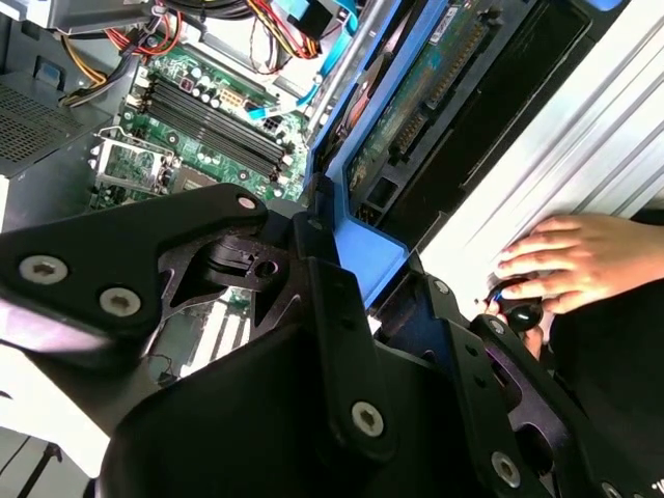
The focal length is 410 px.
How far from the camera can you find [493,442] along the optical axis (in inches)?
2.87

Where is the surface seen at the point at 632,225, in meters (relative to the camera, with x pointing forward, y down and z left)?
(0.434, -0.023, -0.322)

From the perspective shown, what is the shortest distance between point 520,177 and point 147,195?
0.391 metres

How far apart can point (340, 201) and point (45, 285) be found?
3.68 inches

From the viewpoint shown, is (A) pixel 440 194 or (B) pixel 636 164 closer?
(A) pixel 440 194

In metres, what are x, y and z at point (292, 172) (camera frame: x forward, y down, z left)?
(0.411, -0.074, 0.039)

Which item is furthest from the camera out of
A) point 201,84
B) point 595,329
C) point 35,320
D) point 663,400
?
point 595,329

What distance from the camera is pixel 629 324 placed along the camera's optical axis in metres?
0.529

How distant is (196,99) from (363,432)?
0.369m

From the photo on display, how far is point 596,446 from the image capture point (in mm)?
88

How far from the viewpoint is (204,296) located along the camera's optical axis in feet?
0.339

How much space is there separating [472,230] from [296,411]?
0.430m

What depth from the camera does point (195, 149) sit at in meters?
0.401

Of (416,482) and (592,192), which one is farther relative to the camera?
(592,192)

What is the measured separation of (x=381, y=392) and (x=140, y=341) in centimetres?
4.1

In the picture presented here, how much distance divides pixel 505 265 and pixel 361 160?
373 mm

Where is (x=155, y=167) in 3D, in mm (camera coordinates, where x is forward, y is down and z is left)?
(404, -79, 173)

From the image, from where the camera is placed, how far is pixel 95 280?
0.219 ft

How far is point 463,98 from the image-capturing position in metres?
0.120

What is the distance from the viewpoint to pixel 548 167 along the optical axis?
0.421m

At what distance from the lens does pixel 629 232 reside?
42.8 centimetres

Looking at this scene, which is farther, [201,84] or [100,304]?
[201,84]

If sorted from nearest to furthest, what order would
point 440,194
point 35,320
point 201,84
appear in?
1. point 35,320
2. point 440,194
3. point 201,84
